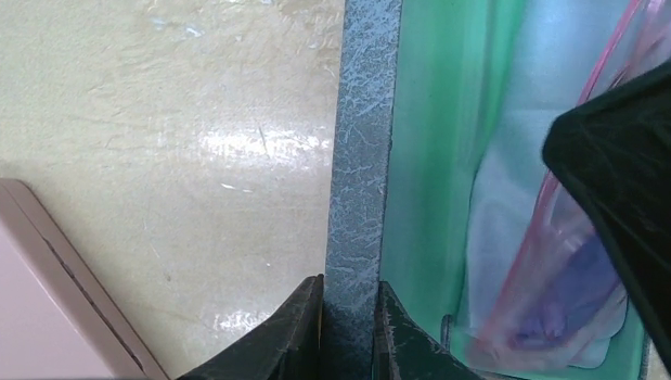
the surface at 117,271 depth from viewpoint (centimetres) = 23.7
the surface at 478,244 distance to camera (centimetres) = 15.4
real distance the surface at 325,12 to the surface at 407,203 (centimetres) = 11.4
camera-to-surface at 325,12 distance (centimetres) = 21.7
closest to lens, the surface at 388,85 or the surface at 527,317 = surface at 388,85
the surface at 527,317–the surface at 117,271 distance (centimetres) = 19.3
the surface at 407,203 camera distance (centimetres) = 14.4
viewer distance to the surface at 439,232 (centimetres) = 15.7
